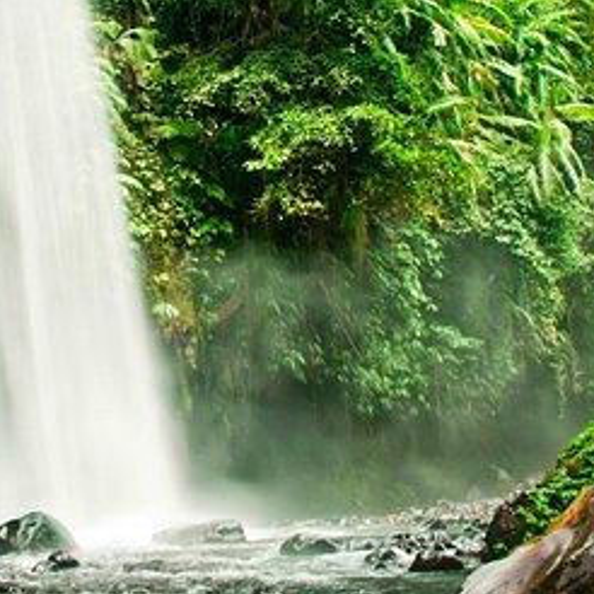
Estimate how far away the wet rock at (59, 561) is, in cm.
793.0
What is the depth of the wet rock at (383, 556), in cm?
803.9
